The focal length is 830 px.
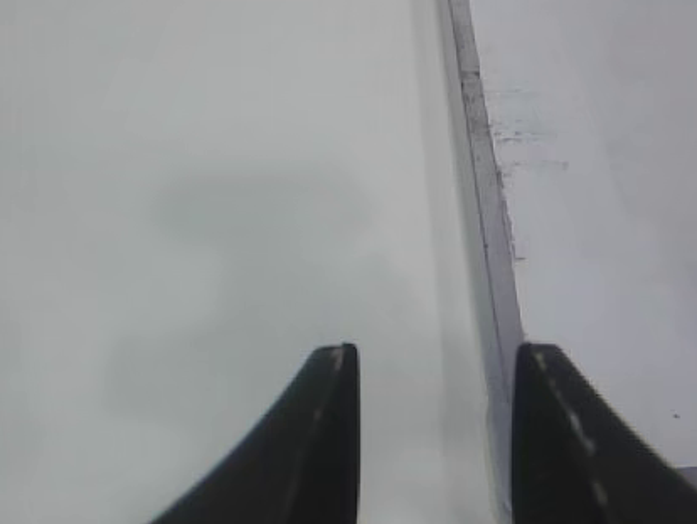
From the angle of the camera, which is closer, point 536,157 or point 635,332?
point 635,332

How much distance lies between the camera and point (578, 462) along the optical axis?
8.6cm

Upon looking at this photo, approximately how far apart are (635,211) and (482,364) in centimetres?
10.4

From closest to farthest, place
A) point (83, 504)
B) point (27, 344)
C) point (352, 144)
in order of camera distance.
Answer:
point (83, 504)
point (27, 344)
point (352, 144)

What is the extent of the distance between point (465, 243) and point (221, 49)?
19.4cm

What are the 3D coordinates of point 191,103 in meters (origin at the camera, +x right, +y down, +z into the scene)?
(-0.083, -0.084, 0.444)

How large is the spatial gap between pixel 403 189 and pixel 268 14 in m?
0.160

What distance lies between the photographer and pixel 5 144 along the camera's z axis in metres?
0.441

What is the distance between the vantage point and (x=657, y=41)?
1.397 ft

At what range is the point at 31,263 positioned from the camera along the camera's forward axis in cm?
39.3

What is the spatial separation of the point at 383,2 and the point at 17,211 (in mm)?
226

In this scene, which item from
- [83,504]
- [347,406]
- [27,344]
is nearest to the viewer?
[347,406]

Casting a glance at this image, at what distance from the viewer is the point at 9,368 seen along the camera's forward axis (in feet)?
1.190

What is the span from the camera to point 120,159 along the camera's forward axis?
1.397 feet

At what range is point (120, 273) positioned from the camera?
1.259 feet

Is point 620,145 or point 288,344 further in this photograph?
point 620,145

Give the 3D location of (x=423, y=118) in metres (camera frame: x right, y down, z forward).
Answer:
(0.038, -0.073, 0.417)

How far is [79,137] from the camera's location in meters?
0.438

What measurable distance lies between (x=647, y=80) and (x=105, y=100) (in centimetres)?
28.7

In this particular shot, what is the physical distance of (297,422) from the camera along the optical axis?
0.312 ft

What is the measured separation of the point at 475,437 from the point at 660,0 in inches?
10.94

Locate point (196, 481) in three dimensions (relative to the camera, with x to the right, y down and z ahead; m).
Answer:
(-0.056, 0.080, 0.323)
